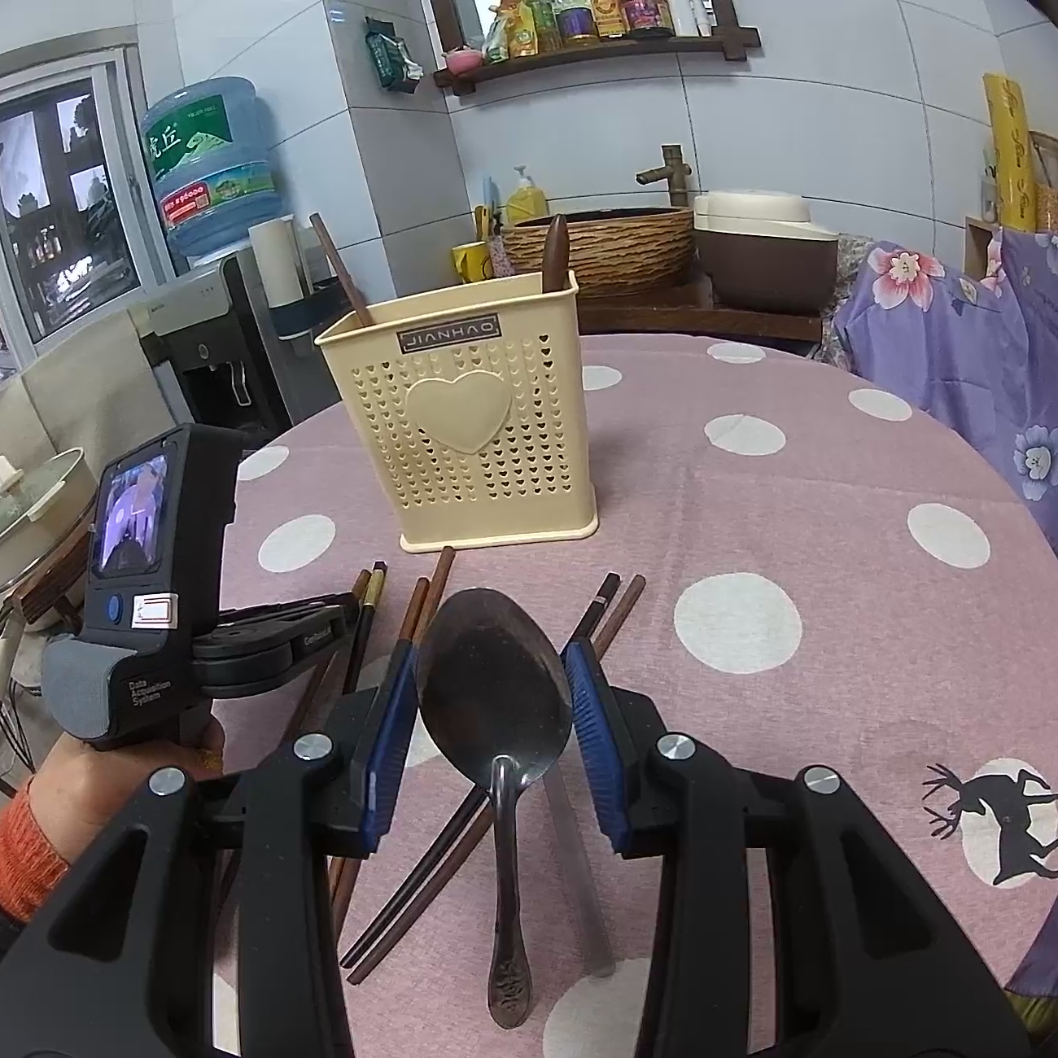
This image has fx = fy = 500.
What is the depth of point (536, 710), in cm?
10.5
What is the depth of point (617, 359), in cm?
54.0
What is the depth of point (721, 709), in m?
0.20
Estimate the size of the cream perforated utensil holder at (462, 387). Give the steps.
Actual size: about 16.6 cm
Edge pixels: (445, 289), (467, 547)
Size in pixels = sqrt((467 - 445)^2 + (547 - 289)^2) = 259 px
